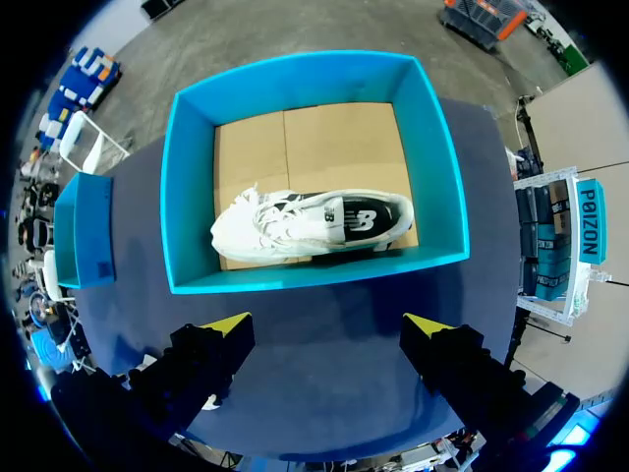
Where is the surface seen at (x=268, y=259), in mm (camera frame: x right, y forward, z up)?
(-83, 279, -24)

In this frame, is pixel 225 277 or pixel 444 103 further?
pixel 444 103

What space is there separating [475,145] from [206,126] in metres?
0.561

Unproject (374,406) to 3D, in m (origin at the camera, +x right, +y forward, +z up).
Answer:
(0.107, 0.354, -0.377)

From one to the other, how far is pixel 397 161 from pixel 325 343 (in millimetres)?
354

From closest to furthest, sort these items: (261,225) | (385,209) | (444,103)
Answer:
(261,225) → (385,209) → (444,103)

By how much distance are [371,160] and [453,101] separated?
0.963ft

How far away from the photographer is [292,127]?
0.331m

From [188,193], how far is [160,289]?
259mm

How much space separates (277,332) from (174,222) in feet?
0.838

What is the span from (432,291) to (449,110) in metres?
0.400

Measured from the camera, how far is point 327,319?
1.134ft

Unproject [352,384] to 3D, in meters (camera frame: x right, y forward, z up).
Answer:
(0.049, 0.351, -0.295)

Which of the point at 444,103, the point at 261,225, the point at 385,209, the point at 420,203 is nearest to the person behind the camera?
the point at 261,225

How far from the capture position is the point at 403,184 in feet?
1.109

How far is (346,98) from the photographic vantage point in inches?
12.44

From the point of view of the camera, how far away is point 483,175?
13.56 inches

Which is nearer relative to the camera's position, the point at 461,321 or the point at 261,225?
the point at 261,225

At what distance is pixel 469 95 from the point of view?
34.0 cm

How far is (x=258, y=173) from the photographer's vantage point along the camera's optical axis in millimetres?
333

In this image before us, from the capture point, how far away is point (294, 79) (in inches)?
9.63

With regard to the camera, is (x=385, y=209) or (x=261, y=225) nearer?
(x=261, y=225)

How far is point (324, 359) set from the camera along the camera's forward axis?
1.143ft
